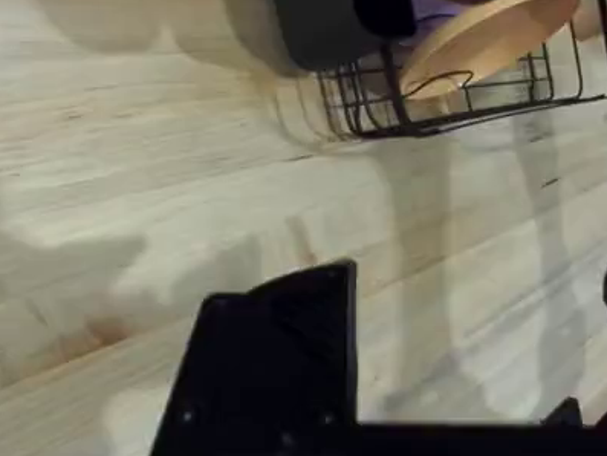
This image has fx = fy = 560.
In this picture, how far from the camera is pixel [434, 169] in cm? 57.8
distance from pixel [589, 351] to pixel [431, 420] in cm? 34.0
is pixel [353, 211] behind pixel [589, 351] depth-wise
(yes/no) No.
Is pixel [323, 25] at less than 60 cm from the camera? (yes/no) Yes.
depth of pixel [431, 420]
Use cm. 55.2
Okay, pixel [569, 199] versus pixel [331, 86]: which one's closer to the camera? pixel [331, 86]
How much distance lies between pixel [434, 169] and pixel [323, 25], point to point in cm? 24.5
